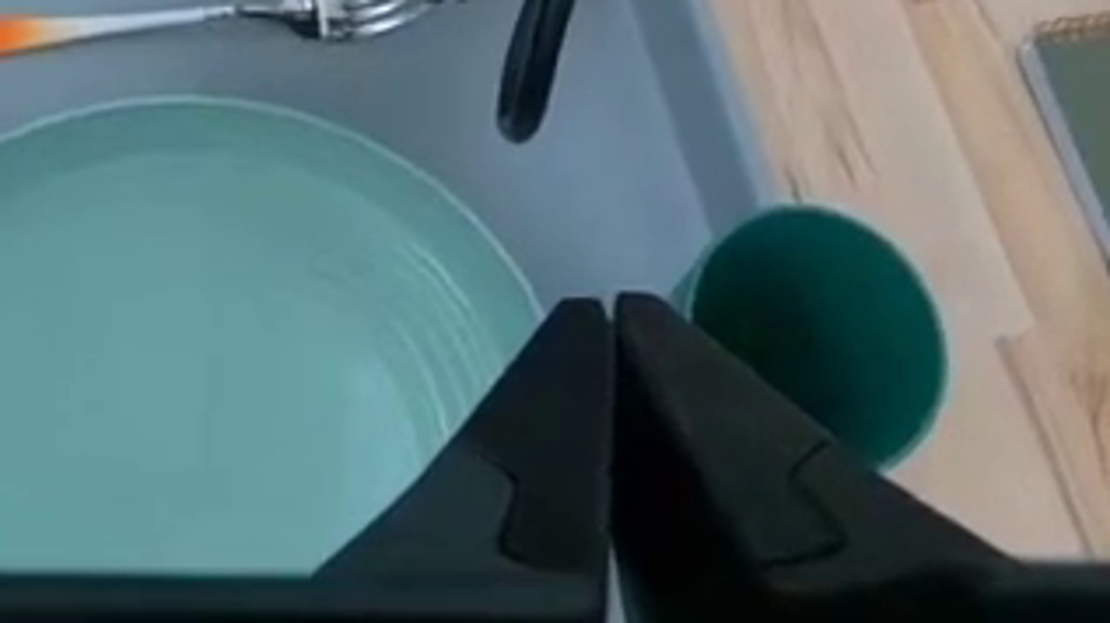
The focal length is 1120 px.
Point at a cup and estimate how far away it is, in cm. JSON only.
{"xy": [807, 292], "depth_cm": 36.1}
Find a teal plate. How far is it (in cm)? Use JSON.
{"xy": [131, 362], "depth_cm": 37.6}
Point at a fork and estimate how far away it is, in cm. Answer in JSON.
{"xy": [355, 8], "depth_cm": 45.4}
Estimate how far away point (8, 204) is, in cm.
37.6
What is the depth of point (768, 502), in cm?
6.5
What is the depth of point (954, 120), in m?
0.488
